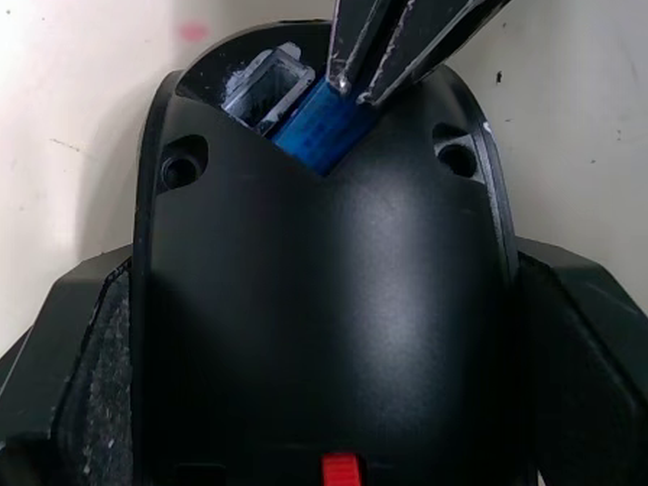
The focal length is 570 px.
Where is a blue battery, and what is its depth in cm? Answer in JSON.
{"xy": [316, 126], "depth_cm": 8.3}
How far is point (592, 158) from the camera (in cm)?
11.1
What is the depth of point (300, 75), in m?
0.09
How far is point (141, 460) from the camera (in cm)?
7.7
